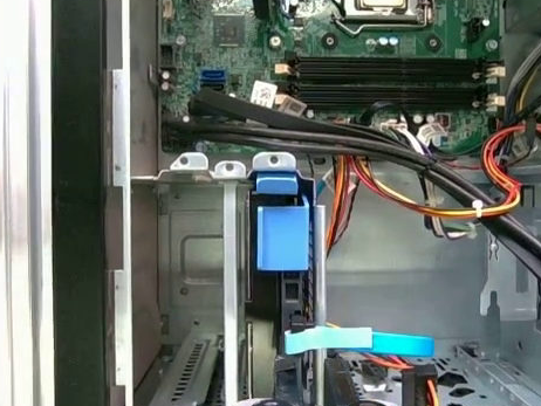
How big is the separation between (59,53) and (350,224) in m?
0.23

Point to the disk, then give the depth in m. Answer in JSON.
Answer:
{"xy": [282, 238], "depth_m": 0.188}

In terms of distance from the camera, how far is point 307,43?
1.067ft

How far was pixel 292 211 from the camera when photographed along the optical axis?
0.19 m

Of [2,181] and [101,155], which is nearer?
[101,155]

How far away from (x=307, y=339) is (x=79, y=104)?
0.12 m

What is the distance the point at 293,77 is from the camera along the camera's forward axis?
12.61 inches

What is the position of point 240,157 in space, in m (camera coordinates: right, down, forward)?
(-0.021, -0.033, 0.331)

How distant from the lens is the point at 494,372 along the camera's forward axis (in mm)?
312

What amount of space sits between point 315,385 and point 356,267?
155mm

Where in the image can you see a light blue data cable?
(361, 342)

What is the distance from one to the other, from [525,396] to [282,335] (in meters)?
0.18

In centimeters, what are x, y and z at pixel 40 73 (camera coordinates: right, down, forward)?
(-16.8, -9.5, 34.0)

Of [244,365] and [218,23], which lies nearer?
[244,365]

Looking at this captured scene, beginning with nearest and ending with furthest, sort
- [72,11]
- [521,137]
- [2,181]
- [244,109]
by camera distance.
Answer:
[72,11] < [244,109] < [521,137] < [2,181]

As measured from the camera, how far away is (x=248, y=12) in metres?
0.32

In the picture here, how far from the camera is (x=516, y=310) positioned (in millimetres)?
289

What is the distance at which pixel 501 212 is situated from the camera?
0.25 metres

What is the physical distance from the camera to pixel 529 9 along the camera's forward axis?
0.30m
